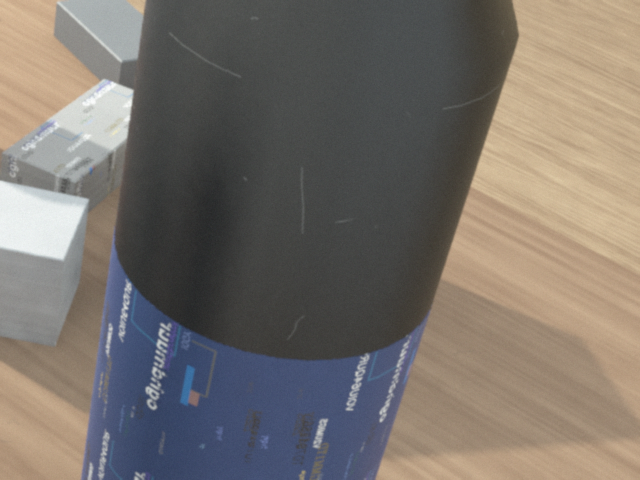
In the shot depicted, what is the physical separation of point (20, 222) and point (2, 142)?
142 millimetres

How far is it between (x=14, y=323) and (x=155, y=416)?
207 mm

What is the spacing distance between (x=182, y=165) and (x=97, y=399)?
0.095 metres

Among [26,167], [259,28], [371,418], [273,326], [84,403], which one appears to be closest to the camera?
[259,28]

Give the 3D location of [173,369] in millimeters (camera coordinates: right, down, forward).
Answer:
(-37, 32, 308)

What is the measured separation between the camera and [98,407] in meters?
0.344

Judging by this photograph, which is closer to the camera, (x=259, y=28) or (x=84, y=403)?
(x=259, y=28)

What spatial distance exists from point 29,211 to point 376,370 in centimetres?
24.3

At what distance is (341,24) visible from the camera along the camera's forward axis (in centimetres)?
25.3

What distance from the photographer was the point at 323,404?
1.017ft

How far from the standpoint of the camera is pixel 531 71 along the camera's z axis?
2902 mm

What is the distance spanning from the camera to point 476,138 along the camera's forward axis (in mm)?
286

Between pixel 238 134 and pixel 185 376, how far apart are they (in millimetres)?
71

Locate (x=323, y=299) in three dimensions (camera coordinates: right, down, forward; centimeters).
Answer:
(0.1, 1.4, 28.8)

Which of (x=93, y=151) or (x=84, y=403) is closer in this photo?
(x=84, y=403)

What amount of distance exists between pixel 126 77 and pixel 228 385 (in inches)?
16.27

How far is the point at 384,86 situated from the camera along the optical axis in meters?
0.257

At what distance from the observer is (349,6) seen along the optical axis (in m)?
0.253

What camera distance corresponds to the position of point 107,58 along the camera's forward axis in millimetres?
691

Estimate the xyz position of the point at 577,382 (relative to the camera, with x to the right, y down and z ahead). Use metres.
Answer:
(0.119, 0.066, 0.568)

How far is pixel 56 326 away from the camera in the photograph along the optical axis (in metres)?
0.508

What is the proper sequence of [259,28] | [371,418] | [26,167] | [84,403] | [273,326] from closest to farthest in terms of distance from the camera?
[259,28]
[273,326]
[371,418]
[84,403]
[26,167]
